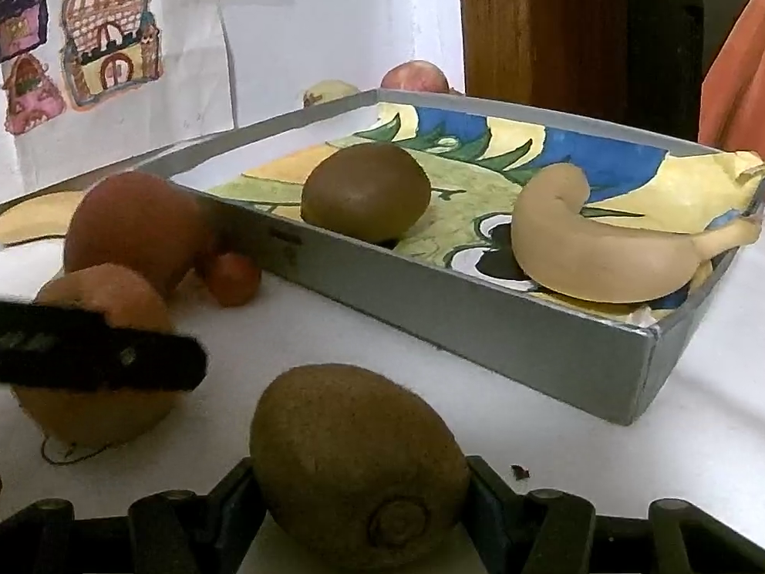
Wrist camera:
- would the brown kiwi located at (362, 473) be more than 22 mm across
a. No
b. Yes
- b. Yes
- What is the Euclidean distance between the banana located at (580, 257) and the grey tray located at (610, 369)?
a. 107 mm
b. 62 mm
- b. 62 mm
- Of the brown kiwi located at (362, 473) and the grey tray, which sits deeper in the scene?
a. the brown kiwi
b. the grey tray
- b. the grey tray
